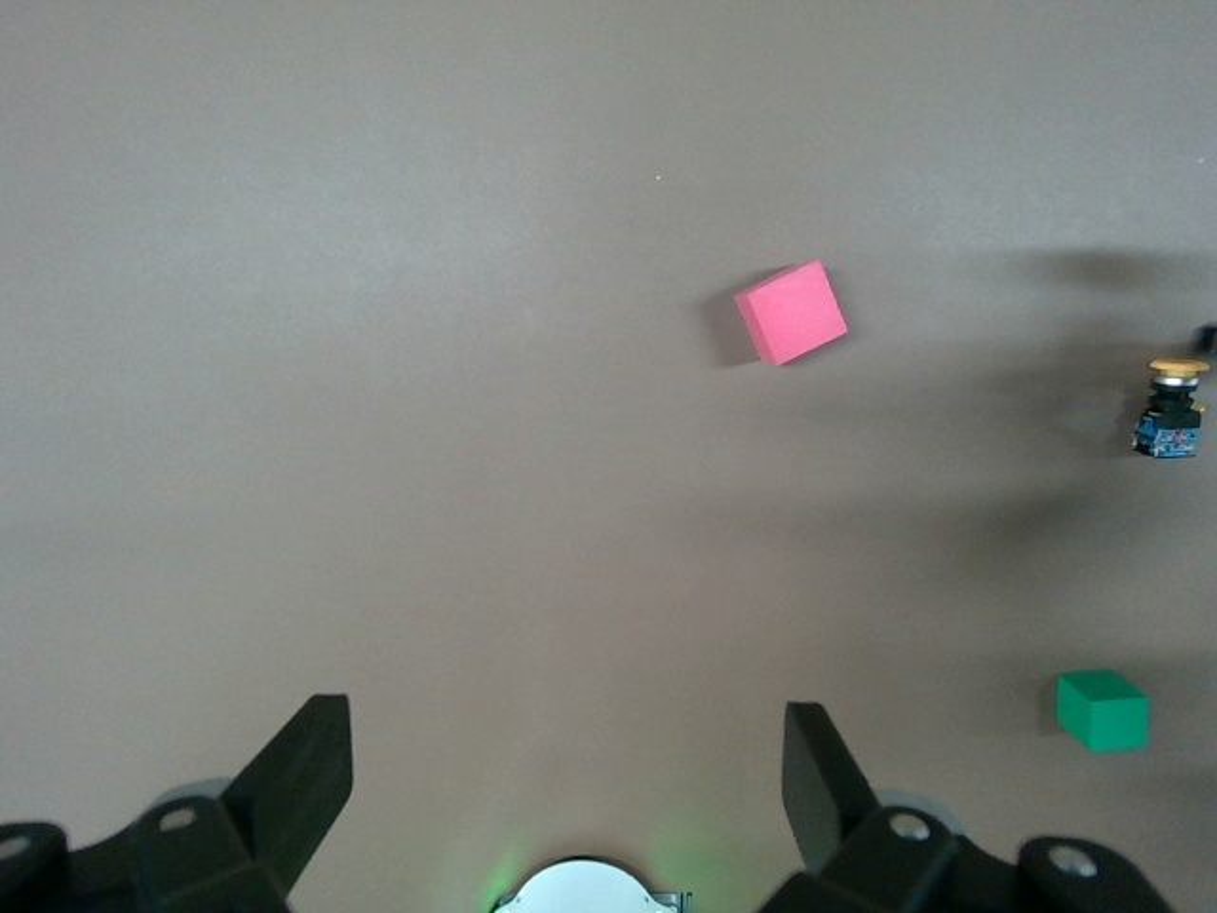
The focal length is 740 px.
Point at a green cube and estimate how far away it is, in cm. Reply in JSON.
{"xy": [1101, 712], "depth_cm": 63.5}
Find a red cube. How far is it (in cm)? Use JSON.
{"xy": [793, 314], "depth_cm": 55.9}
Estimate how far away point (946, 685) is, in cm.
67.9
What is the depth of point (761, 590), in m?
0.660
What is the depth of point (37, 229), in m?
0.595
